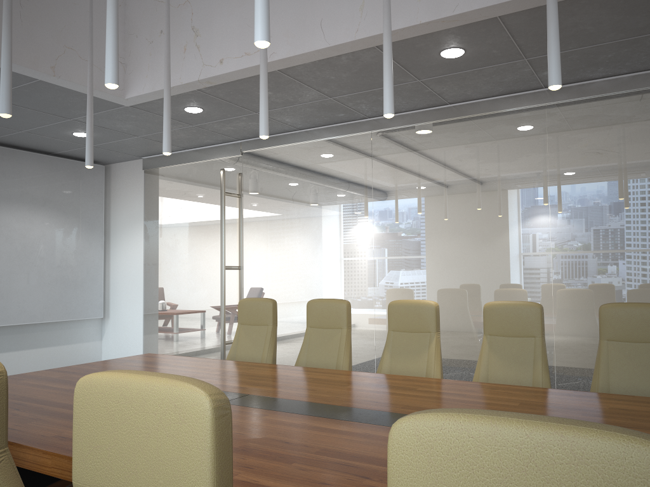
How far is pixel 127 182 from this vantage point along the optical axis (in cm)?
912

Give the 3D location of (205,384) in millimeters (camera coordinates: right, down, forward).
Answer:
(-244, 290, 1156)

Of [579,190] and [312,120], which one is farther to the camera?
[312,120]

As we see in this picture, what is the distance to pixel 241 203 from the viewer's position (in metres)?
7.82

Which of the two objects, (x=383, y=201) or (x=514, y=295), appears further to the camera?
(x=383, y=201)

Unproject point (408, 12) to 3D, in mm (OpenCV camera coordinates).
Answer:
(633, -1754, 4266)

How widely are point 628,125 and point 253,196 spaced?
14.9 feet

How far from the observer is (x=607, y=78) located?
17.9 feet

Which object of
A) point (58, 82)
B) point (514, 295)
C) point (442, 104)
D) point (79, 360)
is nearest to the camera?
point (58, 82)

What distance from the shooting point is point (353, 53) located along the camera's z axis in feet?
15.8

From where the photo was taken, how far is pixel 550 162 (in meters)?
5.75

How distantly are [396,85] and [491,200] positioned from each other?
1.60 m

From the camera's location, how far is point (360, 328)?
6793 mm

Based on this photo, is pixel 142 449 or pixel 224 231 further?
pixel 224 231

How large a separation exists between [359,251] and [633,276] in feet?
9.62

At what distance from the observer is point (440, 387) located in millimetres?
3561

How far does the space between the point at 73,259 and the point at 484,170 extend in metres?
6.23

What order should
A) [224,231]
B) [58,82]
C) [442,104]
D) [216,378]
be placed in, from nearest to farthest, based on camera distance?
[216,378]
[58,82]
[442,104]
[224,231]

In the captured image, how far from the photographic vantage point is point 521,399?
10.5 feet

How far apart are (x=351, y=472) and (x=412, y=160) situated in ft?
16.1

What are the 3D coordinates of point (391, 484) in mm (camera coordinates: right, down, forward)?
(106, 383, 893)

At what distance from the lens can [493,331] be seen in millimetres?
4227

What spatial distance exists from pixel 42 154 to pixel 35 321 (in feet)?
8.24
